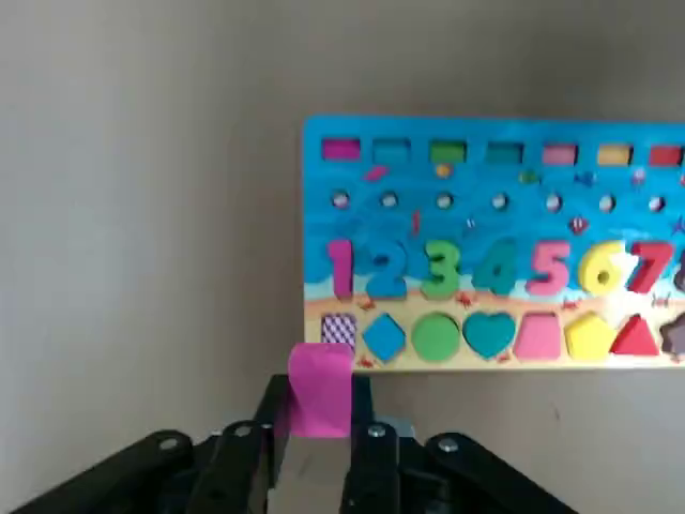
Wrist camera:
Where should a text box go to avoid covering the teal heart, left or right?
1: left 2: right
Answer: 1
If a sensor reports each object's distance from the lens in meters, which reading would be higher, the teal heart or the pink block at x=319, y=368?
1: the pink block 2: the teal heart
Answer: 2
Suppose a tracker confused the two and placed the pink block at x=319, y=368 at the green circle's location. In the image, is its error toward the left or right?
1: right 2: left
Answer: 1
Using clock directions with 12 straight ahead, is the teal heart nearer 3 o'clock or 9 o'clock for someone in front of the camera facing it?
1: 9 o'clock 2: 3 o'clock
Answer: 1
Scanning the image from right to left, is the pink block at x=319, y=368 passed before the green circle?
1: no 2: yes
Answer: 1
